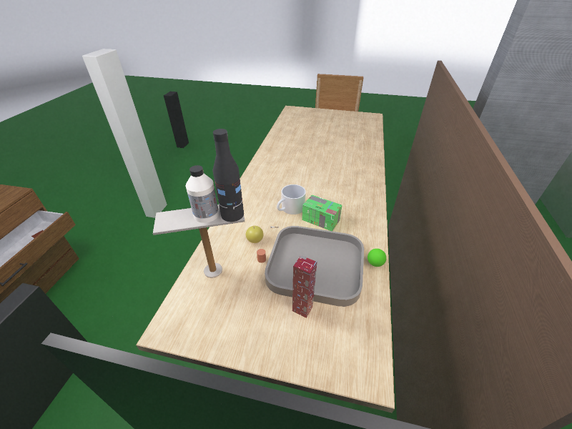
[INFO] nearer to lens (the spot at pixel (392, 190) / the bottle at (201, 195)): the bottle at (201, 195)
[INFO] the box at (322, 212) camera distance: 1036 millimetres
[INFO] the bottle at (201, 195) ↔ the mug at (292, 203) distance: 450 millimetres
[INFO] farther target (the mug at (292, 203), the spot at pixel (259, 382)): the spot at pixel (259, 382)
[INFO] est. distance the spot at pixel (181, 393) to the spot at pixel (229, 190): 412 millimetres
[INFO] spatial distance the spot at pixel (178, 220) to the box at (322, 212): 482 millimetres
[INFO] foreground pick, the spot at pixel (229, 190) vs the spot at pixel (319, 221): the spot at pixel (229, 190)
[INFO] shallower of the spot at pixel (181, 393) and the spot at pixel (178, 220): the spot at pixel (181, 393)
